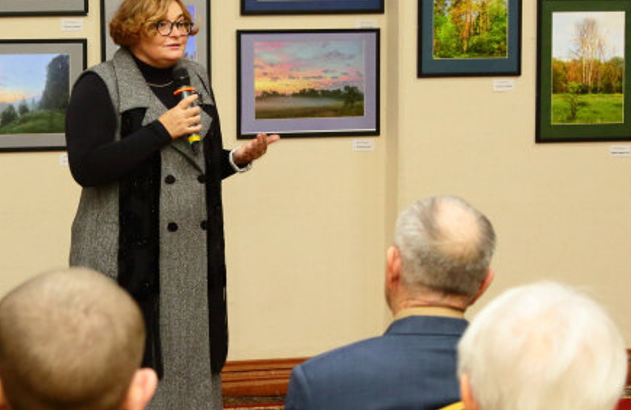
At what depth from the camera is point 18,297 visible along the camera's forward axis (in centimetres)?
175

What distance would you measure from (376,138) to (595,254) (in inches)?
53.1

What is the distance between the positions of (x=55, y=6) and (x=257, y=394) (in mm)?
2279

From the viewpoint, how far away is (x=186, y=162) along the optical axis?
15.5 ft

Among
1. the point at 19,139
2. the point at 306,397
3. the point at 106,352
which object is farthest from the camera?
the point at 19,139

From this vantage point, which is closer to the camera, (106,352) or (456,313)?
(106,352)

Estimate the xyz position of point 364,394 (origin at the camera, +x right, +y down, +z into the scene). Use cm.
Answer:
(9, 36, 260)

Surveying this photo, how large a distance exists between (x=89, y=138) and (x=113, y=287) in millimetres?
2892

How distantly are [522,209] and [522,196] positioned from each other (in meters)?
0.07

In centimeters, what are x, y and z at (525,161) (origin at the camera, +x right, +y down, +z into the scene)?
(111, -23, 737)

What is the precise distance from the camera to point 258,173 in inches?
281

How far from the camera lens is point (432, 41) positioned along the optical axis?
23.4 feet

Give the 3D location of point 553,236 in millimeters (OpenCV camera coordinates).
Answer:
(1265, 169, 7469)

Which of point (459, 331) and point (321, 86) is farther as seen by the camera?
point (321, 86)

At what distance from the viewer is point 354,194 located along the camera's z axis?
7.29 metres

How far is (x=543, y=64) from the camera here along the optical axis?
7359mm

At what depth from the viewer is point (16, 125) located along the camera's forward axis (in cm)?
671

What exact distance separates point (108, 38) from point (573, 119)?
8.33ft

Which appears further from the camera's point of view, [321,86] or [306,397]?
[321,86]

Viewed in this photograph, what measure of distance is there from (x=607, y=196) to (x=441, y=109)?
1.07 meters

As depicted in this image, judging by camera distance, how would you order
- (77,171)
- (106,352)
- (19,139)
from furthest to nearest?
(19,139), (77,171), (106,352)

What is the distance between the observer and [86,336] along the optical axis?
1.72 m

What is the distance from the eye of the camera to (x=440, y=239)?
9.36 ft
